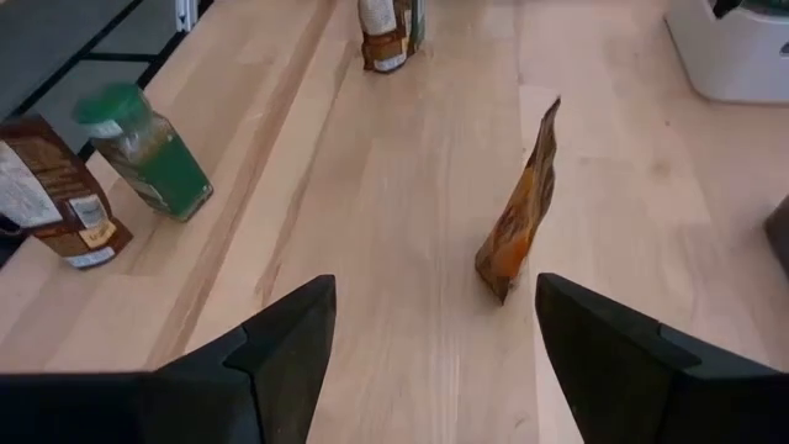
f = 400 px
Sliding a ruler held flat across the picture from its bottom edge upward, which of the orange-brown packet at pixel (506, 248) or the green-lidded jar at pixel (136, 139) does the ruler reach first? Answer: the orange-brown packet
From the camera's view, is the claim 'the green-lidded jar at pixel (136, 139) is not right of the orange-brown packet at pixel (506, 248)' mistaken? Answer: no
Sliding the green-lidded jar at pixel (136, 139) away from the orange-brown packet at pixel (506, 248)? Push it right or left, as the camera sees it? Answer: left
